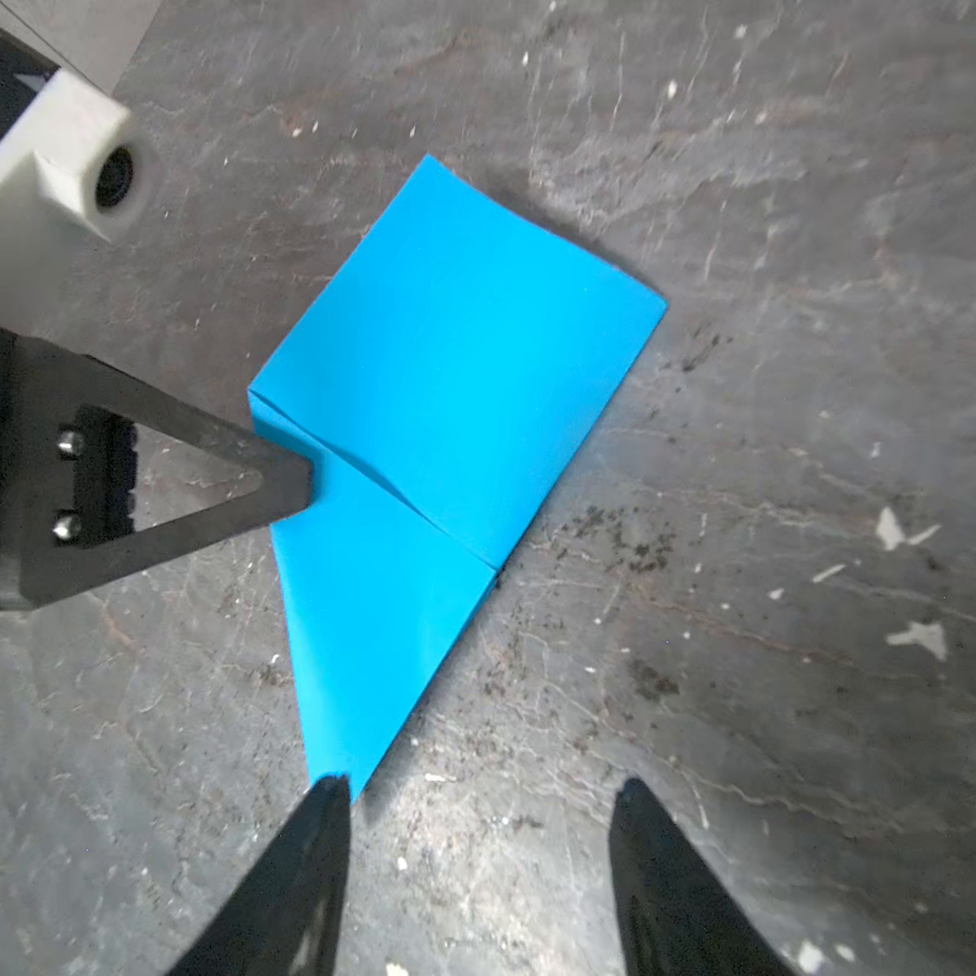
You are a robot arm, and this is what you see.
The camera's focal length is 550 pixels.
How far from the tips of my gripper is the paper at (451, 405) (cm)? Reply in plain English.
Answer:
11.5 cm in a straight line.
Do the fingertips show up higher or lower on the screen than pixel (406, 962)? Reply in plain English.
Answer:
The fingertips are higher in the picture.
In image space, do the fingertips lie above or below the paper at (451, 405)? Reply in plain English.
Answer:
The fingertips appear below the paper at (451, 405) in the photo.
